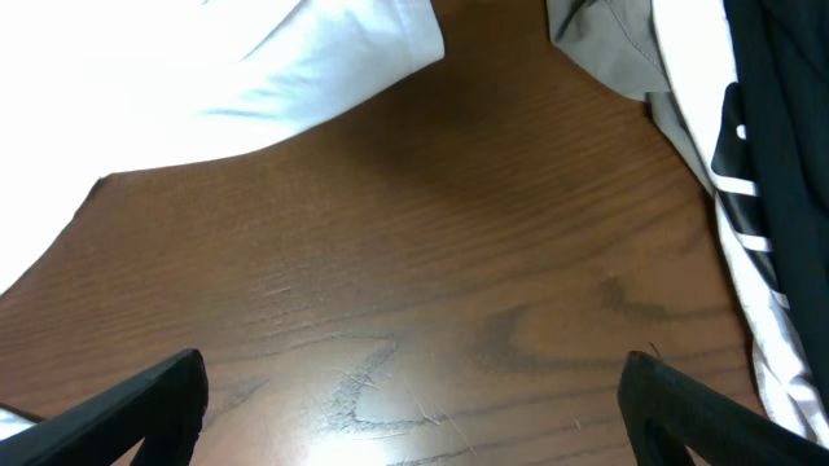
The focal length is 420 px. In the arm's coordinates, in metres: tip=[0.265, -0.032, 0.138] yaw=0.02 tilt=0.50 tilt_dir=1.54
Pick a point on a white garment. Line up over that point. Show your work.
White garment: pixel (157, 83)
Going straight down, the gripper lands at: (405, 310)
Error right in the image ≈ -0.147 m
Error up in the image ≈ 0.132 m
Image right, in the arm's axes = (cos(yaw), sin(yaw)) = (cos(0.02), sin(0.02)) = (1.000, 0.020)
Image up, in the arm's axes = (-sin(yaw), cos(yaw)) = (-0.020, 1.000)
Move = error right × image right + error up × image up = -0.147 × (1.000, 0.020) + 0.132 × (-0.020, 1.000) = (-0.150, 0.129) m
New position = tip + move = (0.265, -0.032) + (-0.150, 0.129) = (0.115, 0.097) m
Length of the move = √((-0.150)² + 0.129²) = 0.198 m
Lined up before moving (within 0.02 m)? 0.198 ≥ 0.02, so no
